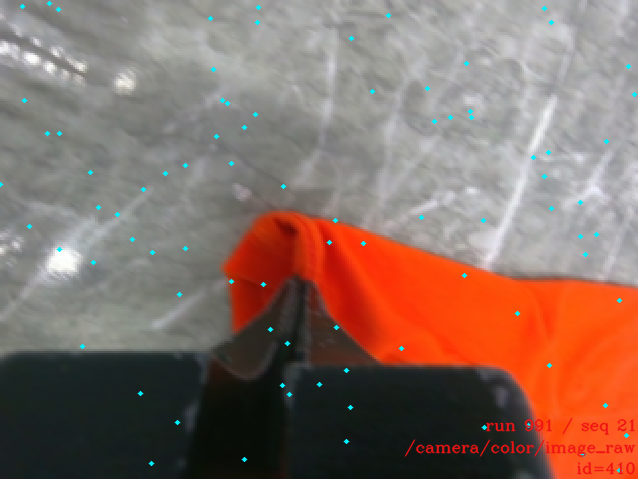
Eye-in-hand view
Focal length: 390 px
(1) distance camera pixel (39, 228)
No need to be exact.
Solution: about 5 inches
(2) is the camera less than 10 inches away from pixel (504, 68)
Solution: yep
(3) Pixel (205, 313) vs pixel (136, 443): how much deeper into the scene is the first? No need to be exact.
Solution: about 5 inches
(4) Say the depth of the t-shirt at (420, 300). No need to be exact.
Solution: about 8 inches
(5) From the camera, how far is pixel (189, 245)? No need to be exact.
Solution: about 6 inches
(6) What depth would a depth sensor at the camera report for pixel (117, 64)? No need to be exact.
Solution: about 5 inches
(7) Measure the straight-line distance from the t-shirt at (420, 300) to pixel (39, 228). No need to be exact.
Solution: about 7 inches
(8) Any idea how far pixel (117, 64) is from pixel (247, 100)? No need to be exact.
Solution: about 2 inches
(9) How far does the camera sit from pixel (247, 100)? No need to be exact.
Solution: about 6 inches
